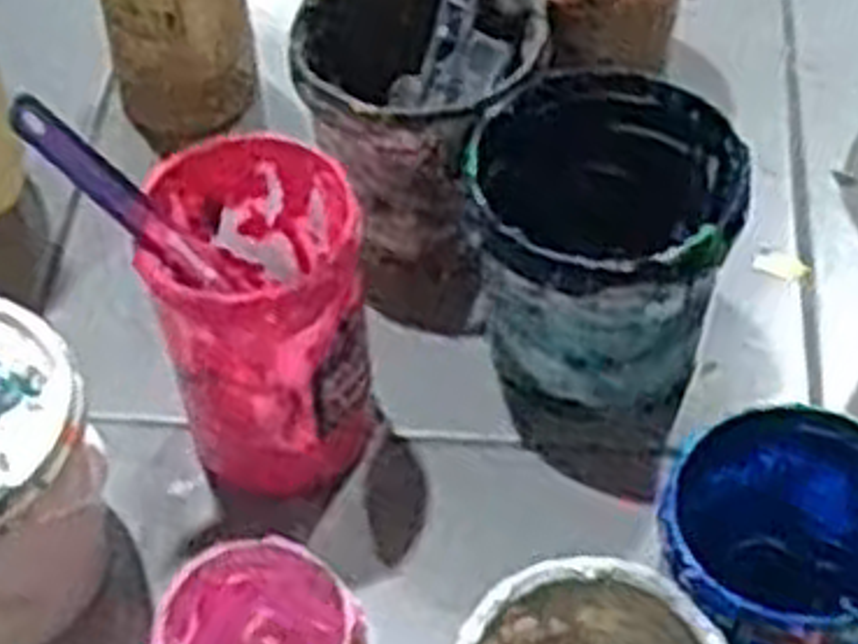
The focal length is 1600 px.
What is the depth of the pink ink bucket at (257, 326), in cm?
74.5
